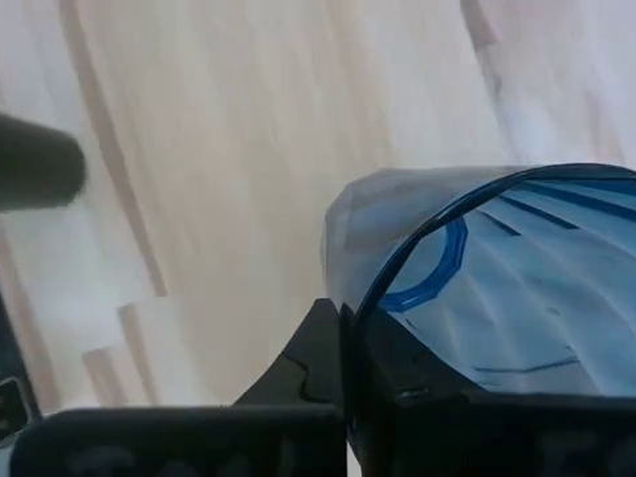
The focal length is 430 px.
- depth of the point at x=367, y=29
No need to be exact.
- The camera is 27 cm from the point at x=367, y=29.
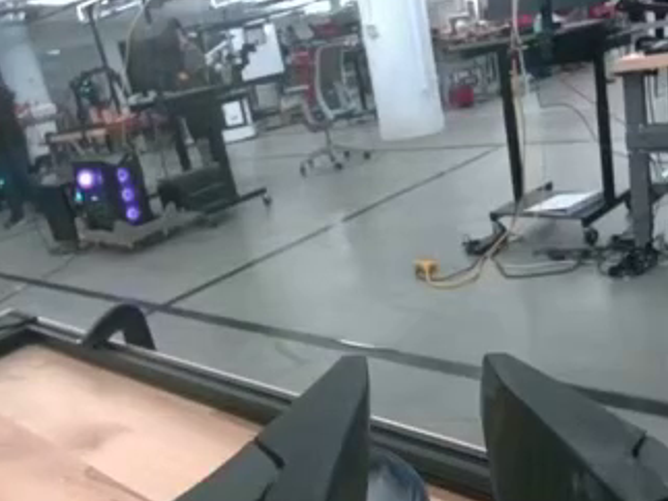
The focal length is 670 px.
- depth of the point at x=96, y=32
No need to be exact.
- The camera is 471 cm from the point at x=96, y=32.
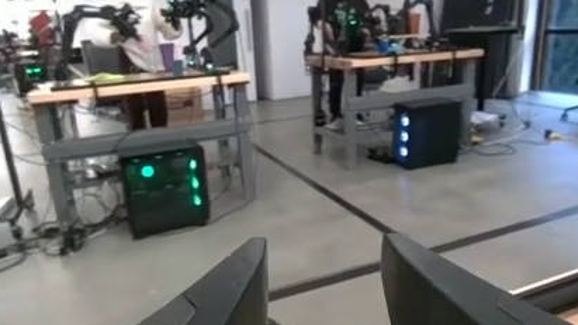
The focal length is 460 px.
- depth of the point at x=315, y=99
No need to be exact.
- The camera is 394 cm from the point at x=315, y=99.
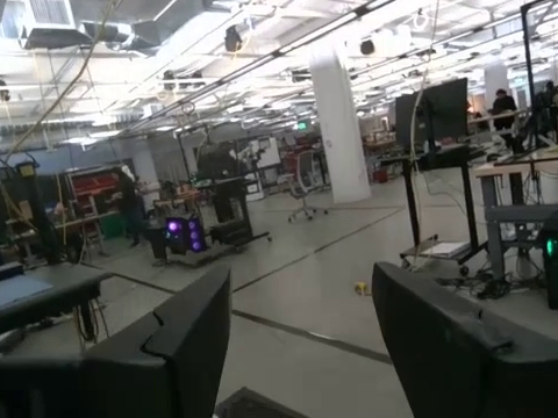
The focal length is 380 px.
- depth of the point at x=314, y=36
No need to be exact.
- The camera is 480 cm from the point at x=314, y=36.
